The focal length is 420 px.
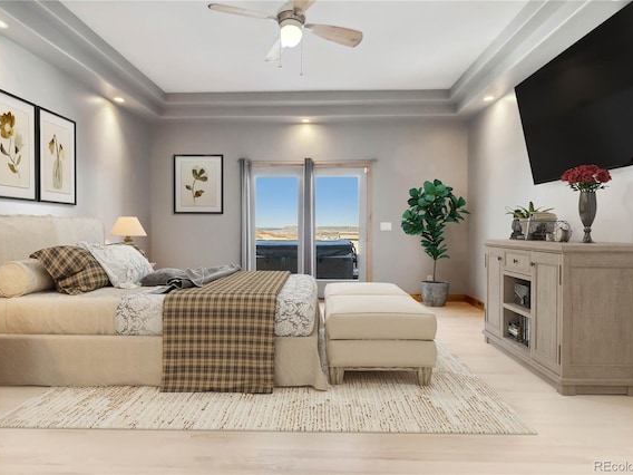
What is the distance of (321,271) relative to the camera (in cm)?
632

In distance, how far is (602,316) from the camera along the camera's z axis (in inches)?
105

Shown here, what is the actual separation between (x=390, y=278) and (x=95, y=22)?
15.3 feet

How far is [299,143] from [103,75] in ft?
8.99

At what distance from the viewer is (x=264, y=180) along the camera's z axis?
6.27m

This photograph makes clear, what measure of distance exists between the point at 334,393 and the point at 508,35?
135 inches

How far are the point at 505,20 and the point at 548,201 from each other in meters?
1.66

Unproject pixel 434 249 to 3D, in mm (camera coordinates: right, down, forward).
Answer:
(1590, 158, 5703)

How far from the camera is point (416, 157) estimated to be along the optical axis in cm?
609

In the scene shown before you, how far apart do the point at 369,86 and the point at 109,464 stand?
15.9 feet

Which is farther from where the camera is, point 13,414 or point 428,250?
point 428,250

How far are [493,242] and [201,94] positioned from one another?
4122 millimetres

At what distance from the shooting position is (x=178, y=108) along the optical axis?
578 centimetres

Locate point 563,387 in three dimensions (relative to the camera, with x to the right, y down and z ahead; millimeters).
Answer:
(1566, 951, 2688)

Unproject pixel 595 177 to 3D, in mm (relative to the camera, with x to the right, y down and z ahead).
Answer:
(1871, -400, 2844)

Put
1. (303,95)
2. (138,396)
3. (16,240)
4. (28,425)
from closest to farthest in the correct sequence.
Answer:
1. (28,425)
2. (138,396)
3. (16,240)
4. (303,95)

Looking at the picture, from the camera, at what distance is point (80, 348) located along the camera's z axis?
273 cm

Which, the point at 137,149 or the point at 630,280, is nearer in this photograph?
the point at 630,280

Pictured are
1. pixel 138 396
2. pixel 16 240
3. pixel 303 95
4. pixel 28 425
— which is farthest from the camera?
pixel 303 95

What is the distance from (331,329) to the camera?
9.00 feet

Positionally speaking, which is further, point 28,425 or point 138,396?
point 138,396

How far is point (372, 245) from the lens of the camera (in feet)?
20.2

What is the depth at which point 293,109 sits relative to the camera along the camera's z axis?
5.73m
